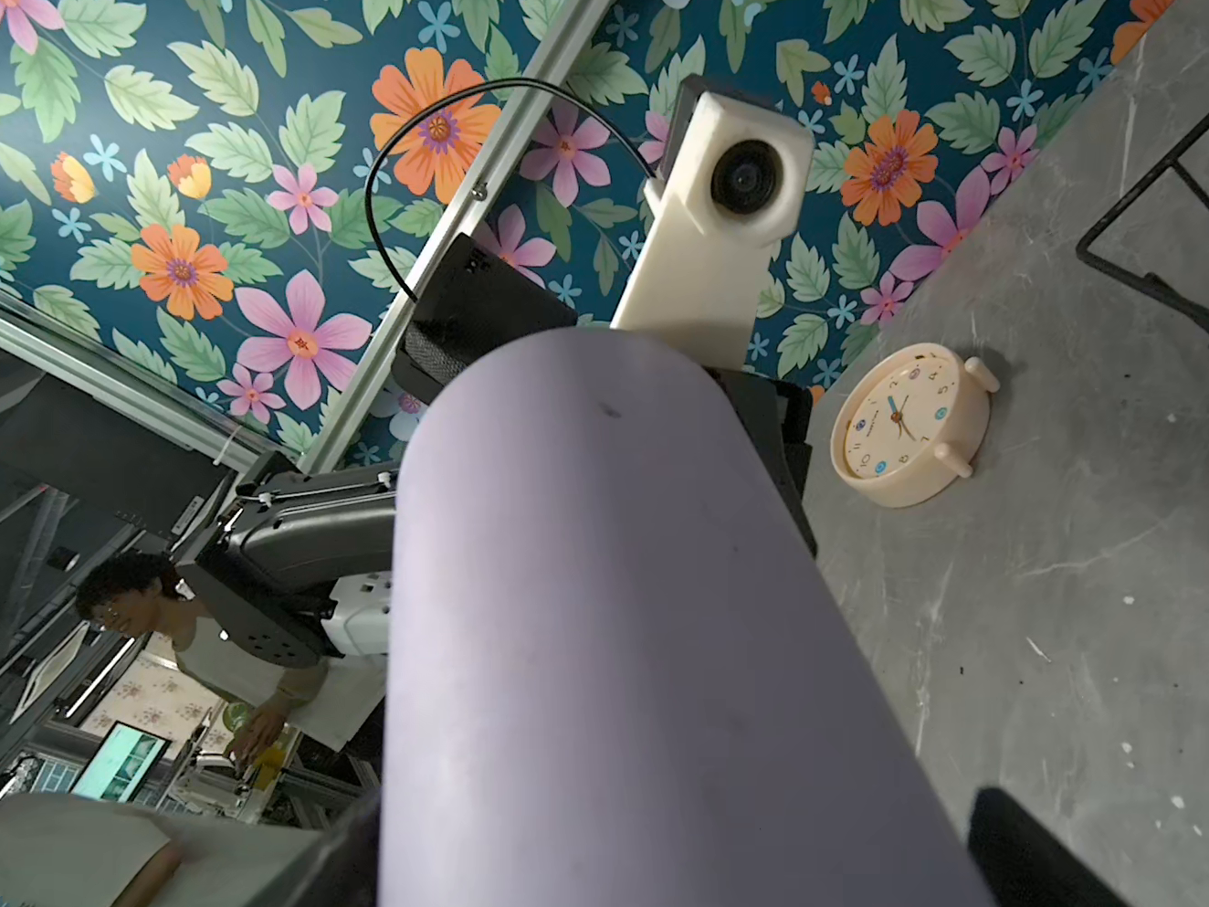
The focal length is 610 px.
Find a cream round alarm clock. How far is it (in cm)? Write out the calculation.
Location: (909, 431)
Endpoints: (885, 505), (937, 344)
Size in the image = √((937 − 885)² + (505 − 344)²) = 169 px
Physical size ≈ 13.2 cm
Distance = focal length × physical size / size in the image = 610 × 13.2 / 169 = 47.6 cm
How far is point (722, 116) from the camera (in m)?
0.165
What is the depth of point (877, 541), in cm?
48.8
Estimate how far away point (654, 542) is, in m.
0.083
